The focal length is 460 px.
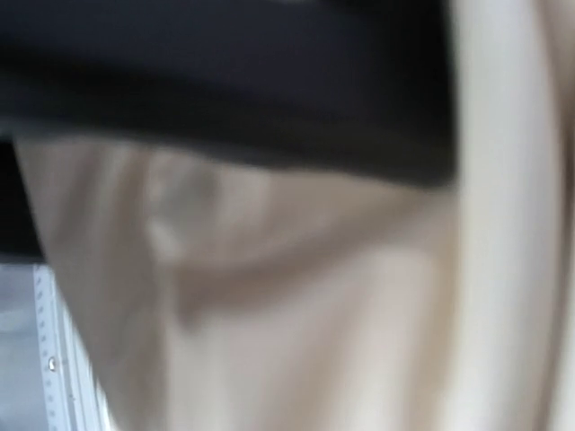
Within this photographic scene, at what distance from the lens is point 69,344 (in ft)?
0.871

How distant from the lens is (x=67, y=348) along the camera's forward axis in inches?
10.63
